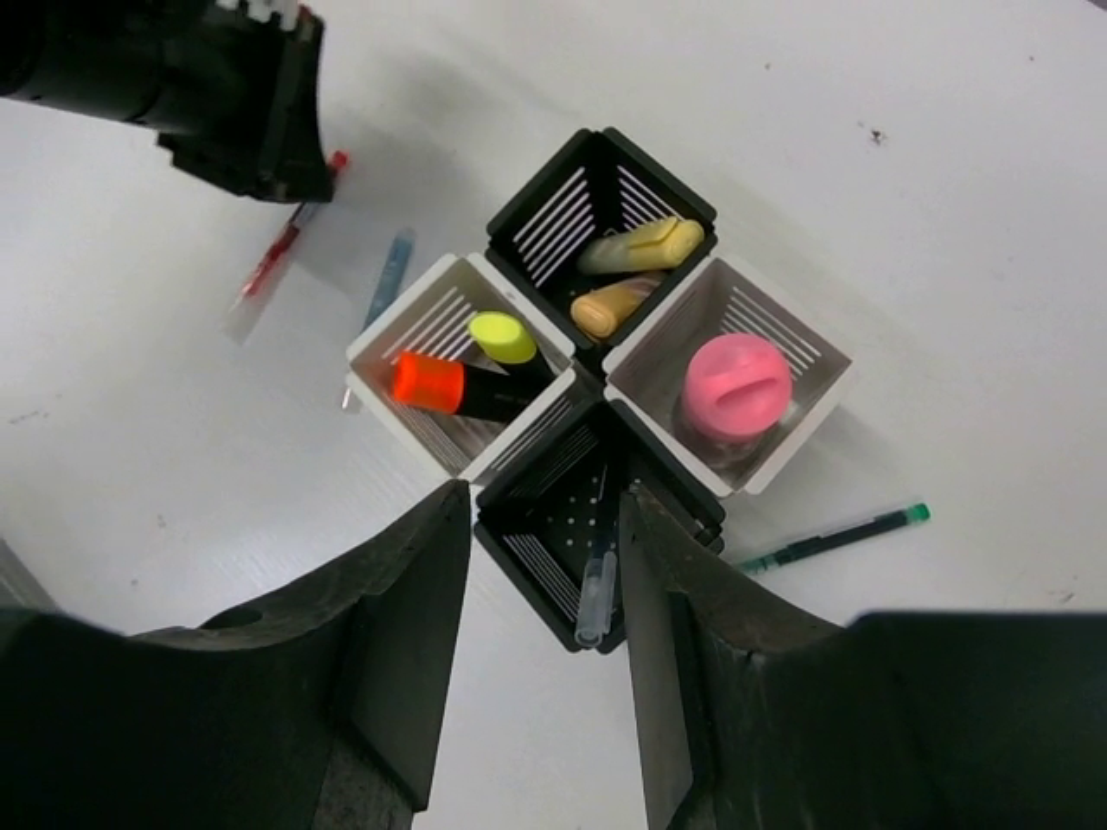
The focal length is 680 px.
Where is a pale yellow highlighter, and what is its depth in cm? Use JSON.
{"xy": [644, 246], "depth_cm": 32.1}
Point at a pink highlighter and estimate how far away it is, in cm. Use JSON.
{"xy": [739, 386], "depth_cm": 25.9}
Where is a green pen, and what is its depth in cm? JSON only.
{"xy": [832, 540], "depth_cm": 36.8}
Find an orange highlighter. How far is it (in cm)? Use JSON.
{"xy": [421, 383], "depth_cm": 33.3}
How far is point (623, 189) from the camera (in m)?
0.349
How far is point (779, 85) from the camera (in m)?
0.421
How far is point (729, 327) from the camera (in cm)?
35.8
